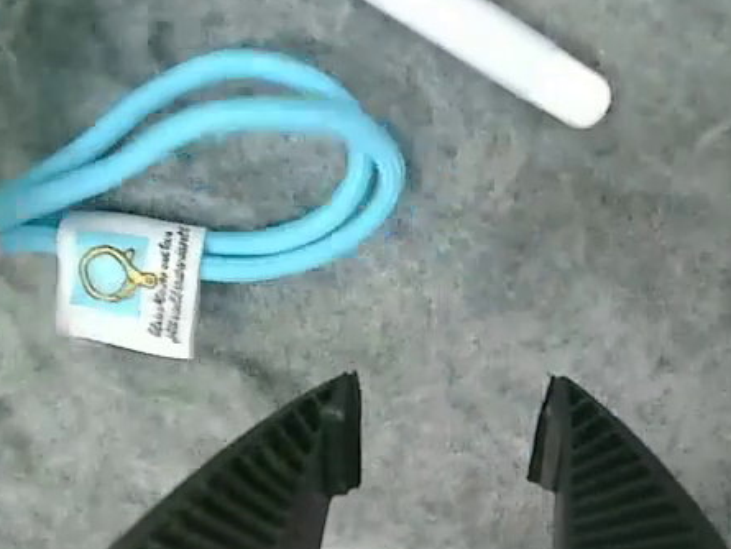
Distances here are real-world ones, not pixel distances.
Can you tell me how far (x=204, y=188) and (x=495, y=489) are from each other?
10.0 cm

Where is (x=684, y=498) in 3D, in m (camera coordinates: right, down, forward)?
(0.043, 0.030, 0.097)

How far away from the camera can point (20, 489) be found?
19.0cm

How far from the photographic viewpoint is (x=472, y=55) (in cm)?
15.5

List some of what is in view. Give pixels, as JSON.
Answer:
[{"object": "cord", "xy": [381, 175]}]

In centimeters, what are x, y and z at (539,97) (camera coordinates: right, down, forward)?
(3.7, -3.7, 15.5)

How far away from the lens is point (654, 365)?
0.171 meters

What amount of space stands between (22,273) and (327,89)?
82mm

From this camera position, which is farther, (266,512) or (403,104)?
(403,104)

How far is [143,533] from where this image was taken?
9.3 centimetres

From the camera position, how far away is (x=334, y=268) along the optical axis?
17.1 cm

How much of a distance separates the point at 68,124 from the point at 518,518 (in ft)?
0.458

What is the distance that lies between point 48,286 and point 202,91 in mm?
58

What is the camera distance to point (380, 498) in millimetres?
184

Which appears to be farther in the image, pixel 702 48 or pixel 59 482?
pixel 59 482

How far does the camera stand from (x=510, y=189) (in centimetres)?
16.4

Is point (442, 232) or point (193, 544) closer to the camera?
point (193, 544)

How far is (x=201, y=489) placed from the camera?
0.102m
